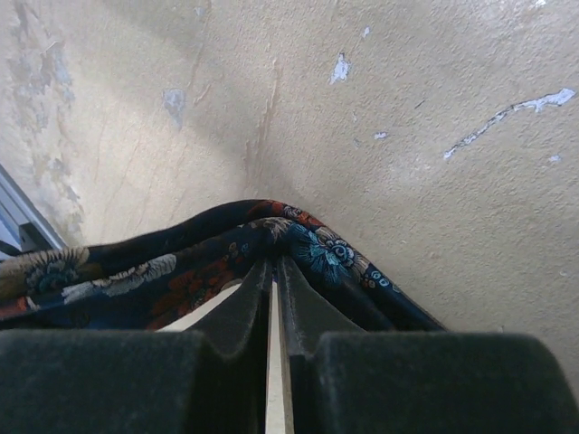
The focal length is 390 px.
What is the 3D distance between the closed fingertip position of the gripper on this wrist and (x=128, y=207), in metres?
0.12

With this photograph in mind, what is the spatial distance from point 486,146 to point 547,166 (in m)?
0.01

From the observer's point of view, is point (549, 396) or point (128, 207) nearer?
point (549, 396)

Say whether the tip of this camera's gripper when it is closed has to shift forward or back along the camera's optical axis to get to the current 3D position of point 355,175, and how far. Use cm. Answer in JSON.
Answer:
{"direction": "back", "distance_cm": 2.5}

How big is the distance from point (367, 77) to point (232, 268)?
6.9cm

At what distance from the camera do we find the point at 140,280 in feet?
0.33

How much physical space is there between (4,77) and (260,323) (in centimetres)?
31.8

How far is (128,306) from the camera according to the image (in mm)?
99

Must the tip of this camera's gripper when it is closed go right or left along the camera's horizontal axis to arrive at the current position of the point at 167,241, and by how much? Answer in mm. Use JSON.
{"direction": "left", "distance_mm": 30}

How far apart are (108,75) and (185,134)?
64mm

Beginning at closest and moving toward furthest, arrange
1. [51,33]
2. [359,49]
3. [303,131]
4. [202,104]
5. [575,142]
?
[575,142] < [359,49] < [303,131] < [202,104] < [51,33]

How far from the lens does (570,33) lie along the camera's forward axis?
82 millimetres

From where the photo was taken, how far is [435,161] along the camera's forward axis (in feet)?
0.35

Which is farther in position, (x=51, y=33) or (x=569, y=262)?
(x=51, y=33)

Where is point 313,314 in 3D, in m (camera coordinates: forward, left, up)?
(0.089, -0.005, -0.022)

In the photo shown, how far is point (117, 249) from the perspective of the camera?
0.10 m

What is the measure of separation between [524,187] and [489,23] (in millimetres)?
39

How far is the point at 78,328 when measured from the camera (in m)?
0.09

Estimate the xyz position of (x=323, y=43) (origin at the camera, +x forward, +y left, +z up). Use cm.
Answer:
(11.7, -1.0, 5.1)

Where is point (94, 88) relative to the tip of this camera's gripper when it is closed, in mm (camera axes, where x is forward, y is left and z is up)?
(61, 100, 88)

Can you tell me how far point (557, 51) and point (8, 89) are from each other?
0.35 meters

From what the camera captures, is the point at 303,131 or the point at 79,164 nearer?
the point at 303,131

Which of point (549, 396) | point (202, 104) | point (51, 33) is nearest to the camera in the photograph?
point (549, 396)

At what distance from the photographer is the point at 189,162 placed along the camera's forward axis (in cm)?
17.6

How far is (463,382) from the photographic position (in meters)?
0.03

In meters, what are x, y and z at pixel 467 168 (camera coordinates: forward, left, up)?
(0.102, -0.046, 0.012)

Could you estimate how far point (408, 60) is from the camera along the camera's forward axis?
0.339ft
